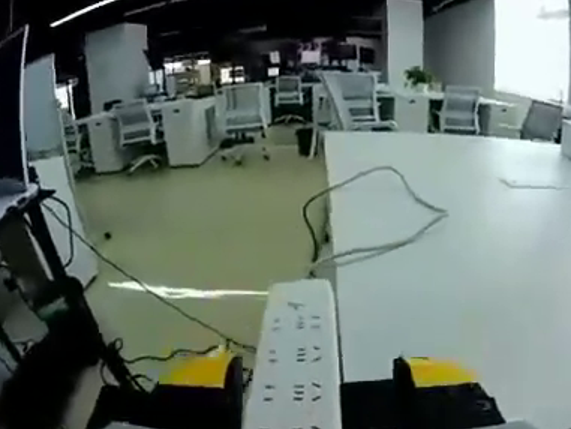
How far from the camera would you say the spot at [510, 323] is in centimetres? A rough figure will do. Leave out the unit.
27

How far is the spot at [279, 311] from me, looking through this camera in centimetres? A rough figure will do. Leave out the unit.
32

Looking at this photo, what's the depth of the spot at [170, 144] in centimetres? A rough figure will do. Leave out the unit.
340

